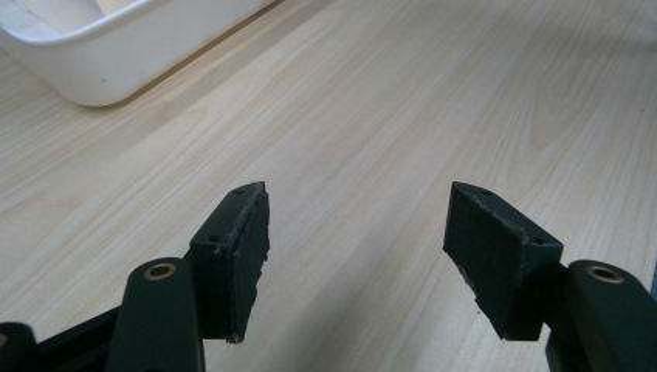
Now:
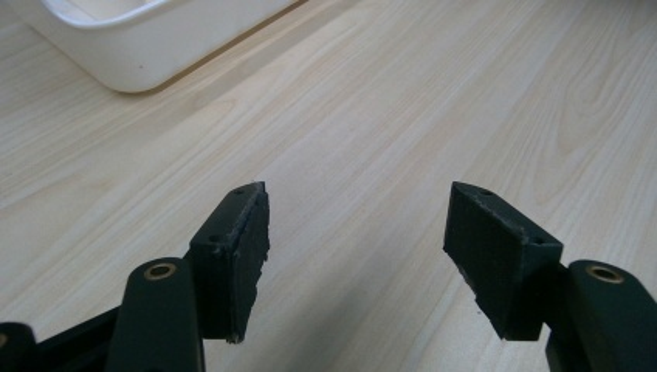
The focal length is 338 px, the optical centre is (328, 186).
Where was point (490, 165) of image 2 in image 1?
[463, 164]
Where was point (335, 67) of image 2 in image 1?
[307, 71]
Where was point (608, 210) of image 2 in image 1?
[580, 204]
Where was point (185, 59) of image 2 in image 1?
[151, 70]
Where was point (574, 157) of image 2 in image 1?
[546, 152]
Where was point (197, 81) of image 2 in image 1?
[166, 91]
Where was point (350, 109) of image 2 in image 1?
[322, 113]
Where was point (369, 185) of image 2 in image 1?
[341, 190]
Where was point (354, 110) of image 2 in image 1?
[326, 115]
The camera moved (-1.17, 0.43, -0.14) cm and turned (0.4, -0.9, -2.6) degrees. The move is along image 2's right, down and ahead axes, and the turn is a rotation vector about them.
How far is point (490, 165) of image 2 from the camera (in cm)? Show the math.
Same point in image 1: (463, 164)
Lens distortion: small
Without the rotation = (463, 164) rotated by (-0.4, 0.9, 2.6) degrees = (470, 173)
Parallax in x = 470 − 490 = -20 px
Pixels from centre = 470 − 328 = 142 px
Depth = (focal length × move right − pixels from centre × move ahead) ÷ parallax = (338 × (-1.17) − 142 × (-0.14)) ÷ (-20) = (-395.46 − (-19.88)) ÷ (-20) = -375.58 ÷ (-20) = 18.8 cm
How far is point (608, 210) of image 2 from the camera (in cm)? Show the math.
Same point in image 1: (580, 204)
Lens distortion: small
Without the rotation = (580, 204) rotated by (-0.4, 0.9, 2.6) degrees = (587, 218)
Parallax in x = 587 − 608 = -21 px
Pixels from centre = 587 − 328 = 259 px
Depth = (focal length × move right − pixels from centre × move ahead) ÷ parallax = (338 × (-1.17) − 259 × (-0.14)) ÷ (-21) = (-395.46 − (-36.26)) ÷ (-21) = -359.2 ÷ (-21) = 17.1 cm
